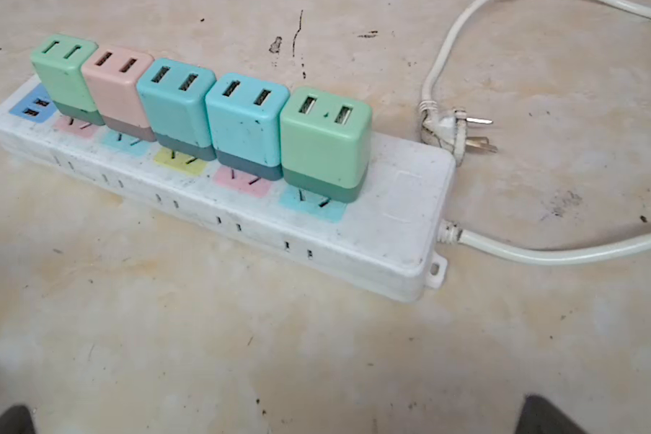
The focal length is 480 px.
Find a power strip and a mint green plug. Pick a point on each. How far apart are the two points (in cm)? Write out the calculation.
Power strip: at (369, 241), depth ≈ 23.3 cm
Mint green plug: at (326, 124), depth ≈ 22.2 cm
Difference across the image ≈ 5.6 cm
Depth difference = 23.3 - 22.2 = 1.1 cm
Total distance = √(difference across the image² + depth difference²) = √(5.6² + 1.1²) = 5.7 cm
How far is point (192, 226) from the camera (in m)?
0.292
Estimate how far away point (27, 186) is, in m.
0.331
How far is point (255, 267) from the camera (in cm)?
26.8
